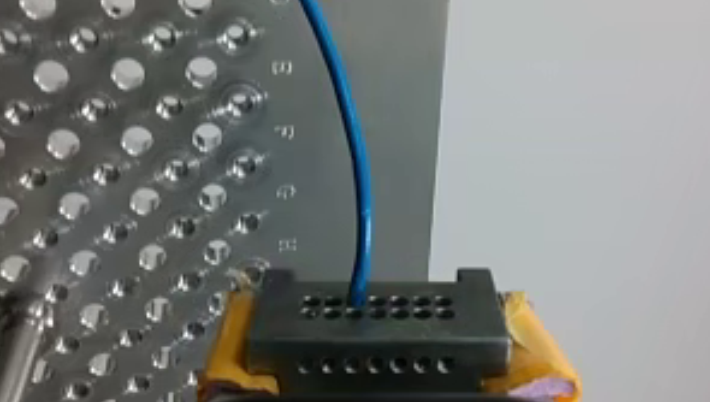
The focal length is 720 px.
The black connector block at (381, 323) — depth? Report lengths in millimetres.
113 mm.
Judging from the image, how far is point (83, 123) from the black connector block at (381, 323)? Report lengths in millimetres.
131 mm.
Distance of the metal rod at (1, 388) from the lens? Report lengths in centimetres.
19.7 cm.
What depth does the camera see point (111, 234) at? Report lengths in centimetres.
22.4 cm.
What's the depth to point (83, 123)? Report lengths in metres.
0.207 m.
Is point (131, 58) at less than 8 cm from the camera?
Nope.
